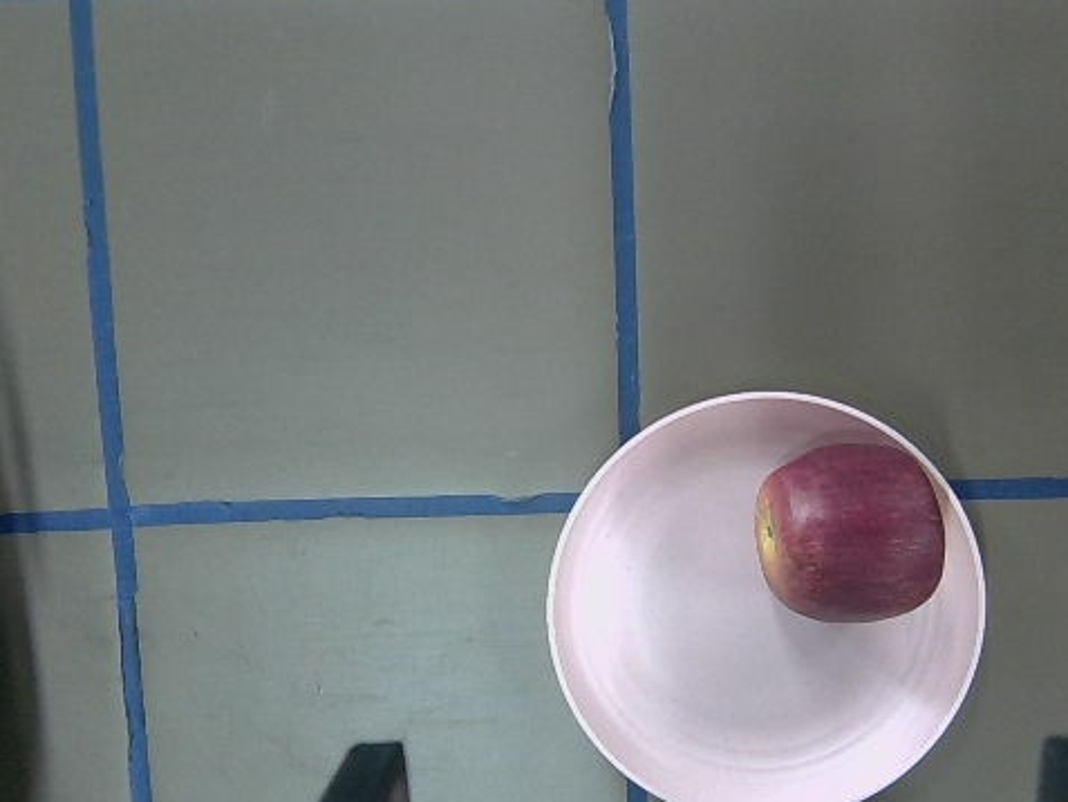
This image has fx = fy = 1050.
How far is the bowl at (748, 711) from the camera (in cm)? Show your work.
Actual size ≈ 19.7 cm
Edge pixels: (547, 608), (984, 608)
Size in the image = 984 − 547 = 437 px
Depth = focal length × actual size / size in the image = 1050 × 19.7 / 437 = 47.3 cm
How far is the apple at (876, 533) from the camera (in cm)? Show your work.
Actual size ≈ 7.6 cm
Edge pixels: (757, 533), (943, 533)
Size in the image = 943 − 757 = 186 px
Depth = focal length × actual size / size in the image = 1050 × 7.6 / 186 = 42.9 cm
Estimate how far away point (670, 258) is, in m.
0.482
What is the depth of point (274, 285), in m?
0.481
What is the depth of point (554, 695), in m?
0.504
